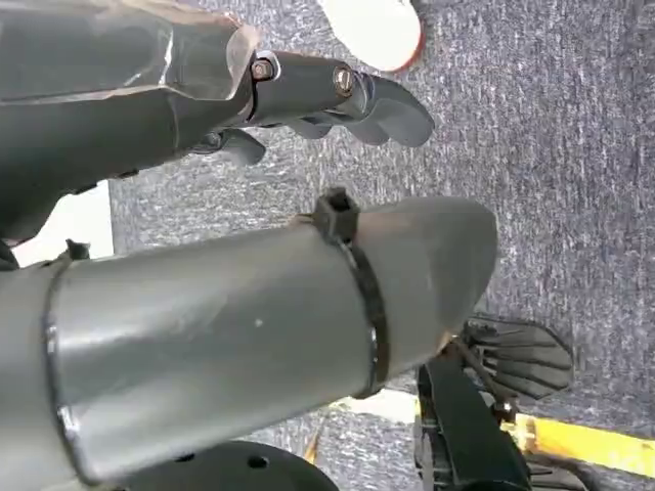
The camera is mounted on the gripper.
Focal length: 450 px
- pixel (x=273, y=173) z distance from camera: 792 millimetres.
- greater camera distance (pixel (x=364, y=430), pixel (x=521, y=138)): Pixel (x=364, y=430).
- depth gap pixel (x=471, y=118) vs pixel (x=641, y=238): 94 millimetres.
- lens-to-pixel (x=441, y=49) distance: 609 millimetres.
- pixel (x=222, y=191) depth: 871 millimetres.
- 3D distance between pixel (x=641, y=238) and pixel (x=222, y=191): 673 millimetres.
